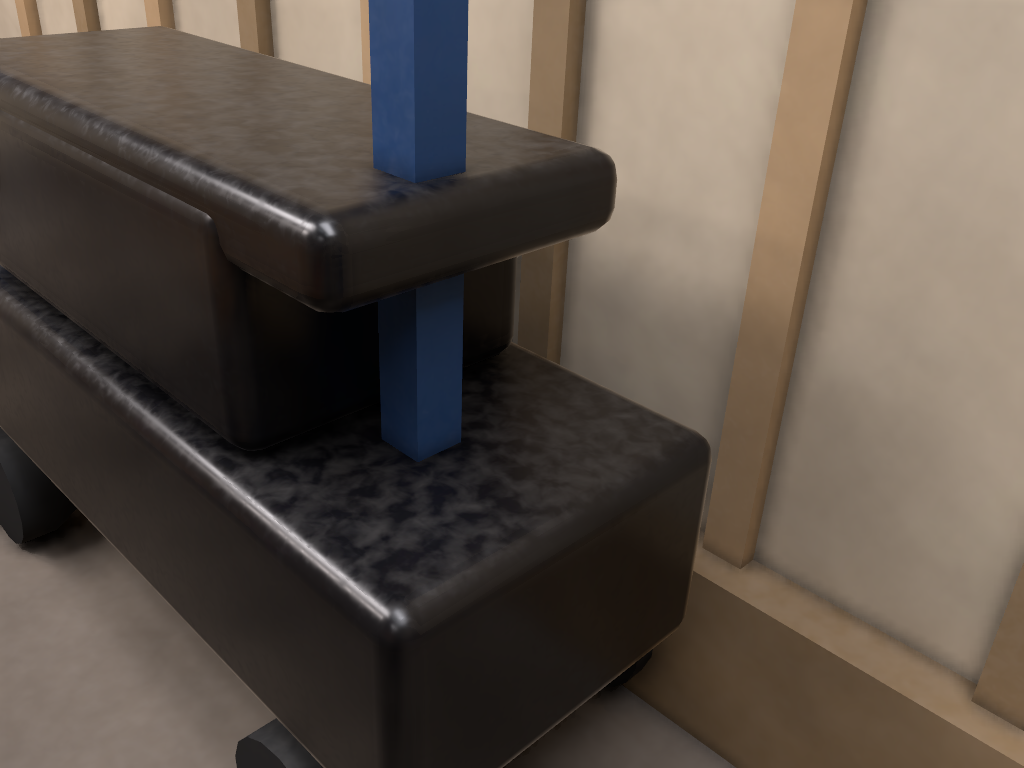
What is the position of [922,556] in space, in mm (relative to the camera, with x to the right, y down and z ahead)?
(771, 324, 1780)

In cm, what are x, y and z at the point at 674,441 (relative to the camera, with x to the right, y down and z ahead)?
(29.5, 10.5, 172.3)

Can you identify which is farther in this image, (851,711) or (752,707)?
(752,707)

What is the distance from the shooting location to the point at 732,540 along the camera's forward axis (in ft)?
6.696

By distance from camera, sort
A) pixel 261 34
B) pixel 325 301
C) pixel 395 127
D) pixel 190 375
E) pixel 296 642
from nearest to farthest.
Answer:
pixel 325 301, pixel 395 127, pixel 296 642, pixel 190 375, pixel 261 34

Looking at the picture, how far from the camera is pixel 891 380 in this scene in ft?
5.620

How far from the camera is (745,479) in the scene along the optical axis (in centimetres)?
196.2

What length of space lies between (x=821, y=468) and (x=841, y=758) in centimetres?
58.9

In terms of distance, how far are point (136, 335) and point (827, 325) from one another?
128.2cm

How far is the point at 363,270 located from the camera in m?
1.294

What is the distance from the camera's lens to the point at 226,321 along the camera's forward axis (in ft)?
4.860

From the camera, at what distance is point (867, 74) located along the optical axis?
1.572 meters

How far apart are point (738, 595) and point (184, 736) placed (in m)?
1.281

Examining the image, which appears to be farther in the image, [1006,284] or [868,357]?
[868,357]

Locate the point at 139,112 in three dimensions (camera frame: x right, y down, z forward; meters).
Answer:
(-0.669, -0.488, 1.702)

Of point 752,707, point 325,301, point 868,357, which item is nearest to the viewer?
point 325,301

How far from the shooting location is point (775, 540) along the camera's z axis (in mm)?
2021

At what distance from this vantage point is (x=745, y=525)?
2.002 m

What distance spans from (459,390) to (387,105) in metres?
0.497

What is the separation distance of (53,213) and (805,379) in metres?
1.506

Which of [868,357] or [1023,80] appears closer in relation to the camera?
[1023,80]

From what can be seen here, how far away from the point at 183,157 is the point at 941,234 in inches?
48.47

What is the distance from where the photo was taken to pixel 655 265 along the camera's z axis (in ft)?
6.626
